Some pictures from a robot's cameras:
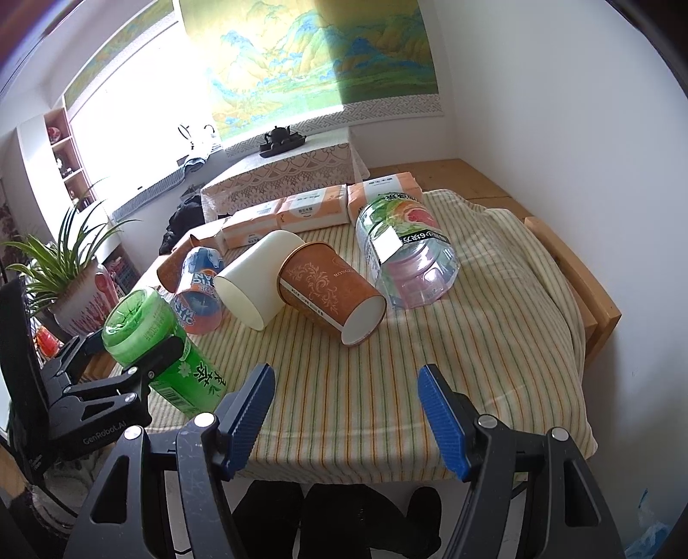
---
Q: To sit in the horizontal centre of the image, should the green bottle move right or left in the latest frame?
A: Right.
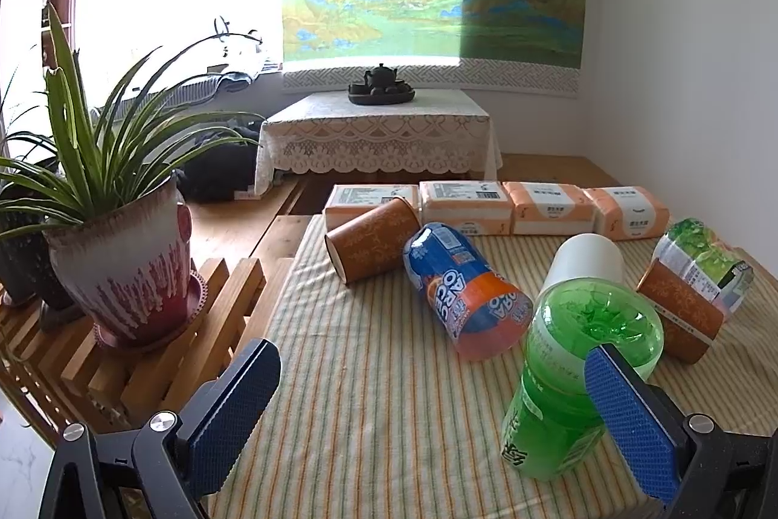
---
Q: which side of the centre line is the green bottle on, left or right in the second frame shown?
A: Right.
